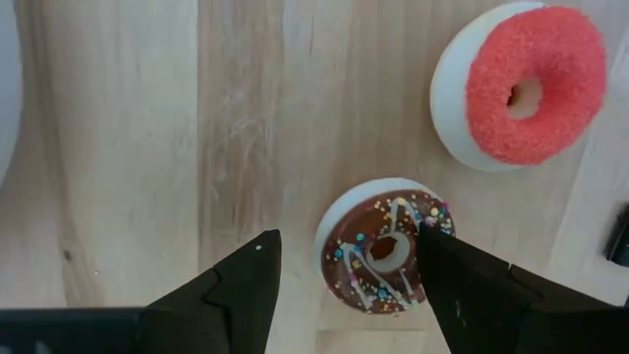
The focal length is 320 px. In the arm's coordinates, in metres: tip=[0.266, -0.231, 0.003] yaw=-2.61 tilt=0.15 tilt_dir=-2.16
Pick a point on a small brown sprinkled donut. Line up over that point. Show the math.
Small brown sprinkled donut: at (378, 258)
Where the gripper would land: (346, 235)
Error right in the image ≈ 0.012 m
Error up in the image ≈ -0.011 m
Image right, in the arm's axes = (cos(yaw), sin(yaw)) = (cos(-2.61), sin(-2.61)) = (-0.862, -0.507)
Image up, in the arm's axes = (-sin(yaw), cos(yaw)) = (0.507, -0.862)
Move = error right * image right + error up * image up = 0.012 * (-0.862, -0.507) + (-0.011) * (0.507, -0.862) = (-0.016, 0.003) m
Target = tip + move = (0.266, -0.231) + (-0.016, 0.003) = (0.250, -0.228) m
Distance to move = sqrt((-0.016)^2 + 0.003^2) = 0.016 m
Lined up before moving (within 0.02 m)? 0.016 < 0.02, so yes
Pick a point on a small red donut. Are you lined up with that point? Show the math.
Small red donut: at (520, 84)
Where the gripper would land: (346, 235)
Error right in the image ≈ 0.057 m
Error up in the image ≈ 0.050 m
Image right, in the arm's axes = (cos(yaw), sin(yaw)) = (cos(-2.61), sin(-2.61)) = (-0.862, -0.507)
Image up, in the arm's axes = (-sin(yaw), cos(yaw)) = (0.507, -0.862)
Move = error right * image right + error up * image up = 0.057 * (-0.862, -0.507) + 0.050 * (0.507, -0.862) = (-0.024, -0.072) m
Target = tip + move = (0.266, -0.231) + (-0.024, -0.072) = (0.242, -0.303) m
Distance to move = sqrt((-0.024)^2 + (-0.072)^2) = 0.076 m
Lined up (within 0.02 m)? 0.076 >= 0.02, so no
